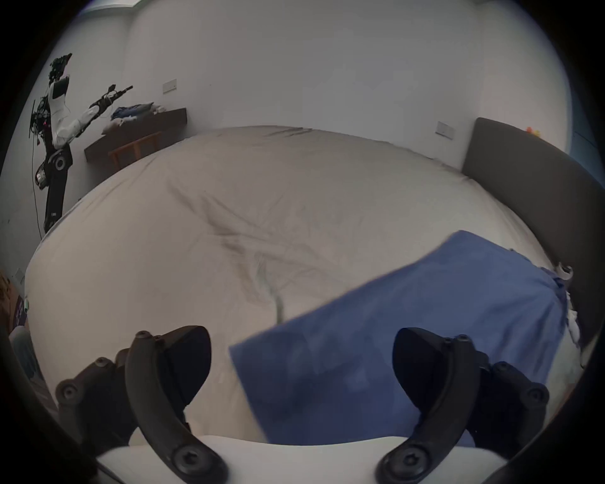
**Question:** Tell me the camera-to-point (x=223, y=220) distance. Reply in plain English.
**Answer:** Point (x=223, y=220) is at a depth of 246 millimeters.

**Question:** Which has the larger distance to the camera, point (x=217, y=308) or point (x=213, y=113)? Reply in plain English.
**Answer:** Between point (x=217, y=308) and point (x=213, y=113), the object deeper in the scene is point (x=213, y=113).

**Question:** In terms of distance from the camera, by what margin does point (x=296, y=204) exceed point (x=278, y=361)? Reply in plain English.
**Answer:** Point (x=296, y=204) is more remote from the camera than point (x=278, y=361) by 172 millimeters.

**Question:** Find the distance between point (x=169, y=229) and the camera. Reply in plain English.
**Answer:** Looking through the camera, point (x=169, y=229) is about 223 millimeters away.

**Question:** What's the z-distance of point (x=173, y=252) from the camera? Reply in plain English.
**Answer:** Point (x=173, y=252) sits 192 millimeters from the camera.

